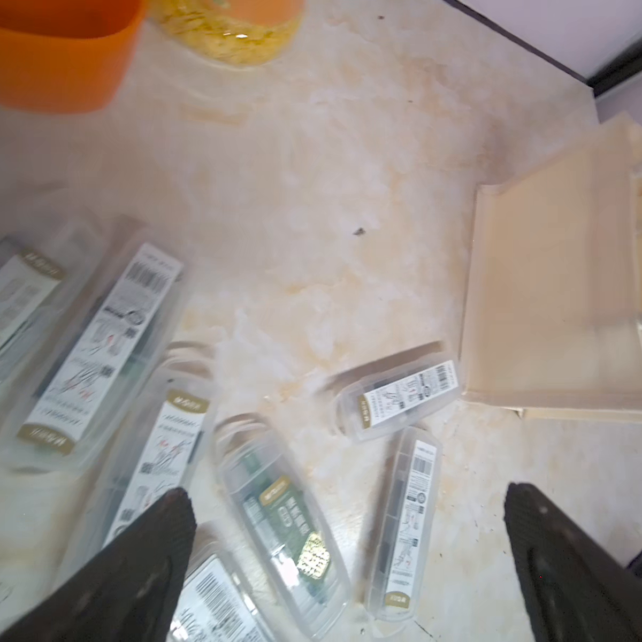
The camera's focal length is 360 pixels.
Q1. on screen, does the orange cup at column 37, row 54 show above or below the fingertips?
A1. above

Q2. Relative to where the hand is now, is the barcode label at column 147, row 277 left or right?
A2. left

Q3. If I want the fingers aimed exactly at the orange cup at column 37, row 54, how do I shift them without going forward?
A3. left 134 mm / up 109 mm

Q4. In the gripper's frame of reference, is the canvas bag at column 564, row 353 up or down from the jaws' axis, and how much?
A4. down 70 mm

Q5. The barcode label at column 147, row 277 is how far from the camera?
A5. roughly 209 mm

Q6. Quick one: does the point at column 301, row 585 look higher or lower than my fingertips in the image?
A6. lower

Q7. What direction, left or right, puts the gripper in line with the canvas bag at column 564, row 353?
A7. right

